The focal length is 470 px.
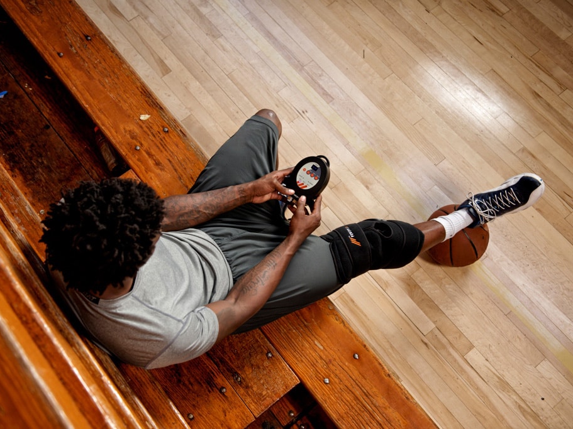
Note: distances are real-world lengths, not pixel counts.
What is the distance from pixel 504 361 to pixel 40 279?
69.1 inches

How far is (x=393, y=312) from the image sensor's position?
1.98m

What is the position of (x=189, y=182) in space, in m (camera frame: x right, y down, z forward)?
(-0.35, -0.11, 1.66)

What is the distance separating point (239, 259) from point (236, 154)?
37 centimetres

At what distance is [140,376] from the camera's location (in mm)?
1347

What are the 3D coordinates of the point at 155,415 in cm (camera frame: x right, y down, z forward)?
(-37, 56, 129)

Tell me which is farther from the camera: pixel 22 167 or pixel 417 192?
pixel 417 192

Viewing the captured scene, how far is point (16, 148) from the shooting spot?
1.77 m

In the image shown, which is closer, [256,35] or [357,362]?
[357,362]

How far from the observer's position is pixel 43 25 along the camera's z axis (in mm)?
1787

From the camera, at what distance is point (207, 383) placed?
1431 mm

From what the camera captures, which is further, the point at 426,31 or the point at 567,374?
the point at 426,31

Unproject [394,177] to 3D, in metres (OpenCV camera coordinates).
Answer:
(0.50, -0.17, 2.15)

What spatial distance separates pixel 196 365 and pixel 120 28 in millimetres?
1745

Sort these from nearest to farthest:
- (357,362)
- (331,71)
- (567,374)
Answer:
(357,362)
(567,374)
(331,71)

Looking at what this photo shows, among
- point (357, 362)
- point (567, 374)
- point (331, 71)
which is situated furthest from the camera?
point (331, 71)

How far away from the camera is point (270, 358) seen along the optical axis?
1.49 metres

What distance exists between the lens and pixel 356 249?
1501 millimetres

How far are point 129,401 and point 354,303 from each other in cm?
108

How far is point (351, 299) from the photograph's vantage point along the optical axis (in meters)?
1.99

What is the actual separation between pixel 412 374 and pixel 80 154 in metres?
1.60

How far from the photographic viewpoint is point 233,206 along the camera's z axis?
1.48m

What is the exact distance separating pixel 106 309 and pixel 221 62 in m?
1.60
